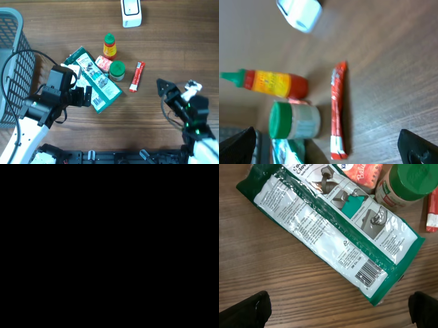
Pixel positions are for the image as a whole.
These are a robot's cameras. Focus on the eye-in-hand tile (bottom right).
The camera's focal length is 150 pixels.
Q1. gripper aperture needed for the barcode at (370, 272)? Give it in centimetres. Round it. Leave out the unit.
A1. 4

